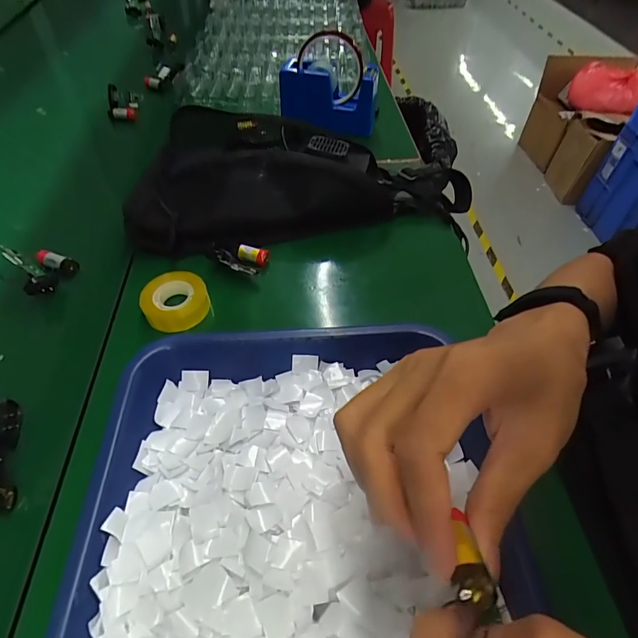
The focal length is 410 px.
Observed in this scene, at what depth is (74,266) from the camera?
402 millimetres

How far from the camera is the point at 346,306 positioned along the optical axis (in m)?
0.384

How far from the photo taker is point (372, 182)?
444mm

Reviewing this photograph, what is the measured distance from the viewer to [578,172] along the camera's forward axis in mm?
1715

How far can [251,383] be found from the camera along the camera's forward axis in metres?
0.323

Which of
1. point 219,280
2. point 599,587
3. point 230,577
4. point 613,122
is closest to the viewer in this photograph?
point 230,577

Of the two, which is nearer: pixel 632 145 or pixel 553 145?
pixel 632 145

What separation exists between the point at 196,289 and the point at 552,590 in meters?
0.369

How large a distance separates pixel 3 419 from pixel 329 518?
245 millimetres

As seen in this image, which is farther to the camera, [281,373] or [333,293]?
[333,293]

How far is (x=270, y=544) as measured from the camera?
0.734ft

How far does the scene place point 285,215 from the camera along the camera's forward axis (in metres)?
0.416

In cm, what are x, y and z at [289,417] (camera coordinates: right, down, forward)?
(-2.1, 7.0, 28.9)

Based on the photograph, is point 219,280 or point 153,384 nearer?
point 153,384

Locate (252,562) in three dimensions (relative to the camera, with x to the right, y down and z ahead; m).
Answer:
(-0.036, 0.132, 0.221)

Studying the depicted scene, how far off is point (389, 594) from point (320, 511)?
55 millimetres

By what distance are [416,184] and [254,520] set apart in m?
0.403

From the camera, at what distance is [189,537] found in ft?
0.756

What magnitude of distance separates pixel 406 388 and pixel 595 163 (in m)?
1.973

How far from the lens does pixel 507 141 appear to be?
2484 mm

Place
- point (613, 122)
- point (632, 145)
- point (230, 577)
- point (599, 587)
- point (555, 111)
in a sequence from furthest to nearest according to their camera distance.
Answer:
point (555, 111) > point (613, 122) > point (632, 145) > point (599, 587) > point (230, 577)

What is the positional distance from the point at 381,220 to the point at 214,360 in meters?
0.251

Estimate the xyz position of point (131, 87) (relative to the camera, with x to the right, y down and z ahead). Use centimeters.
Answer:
(-46.6, -57.7, 101.5)
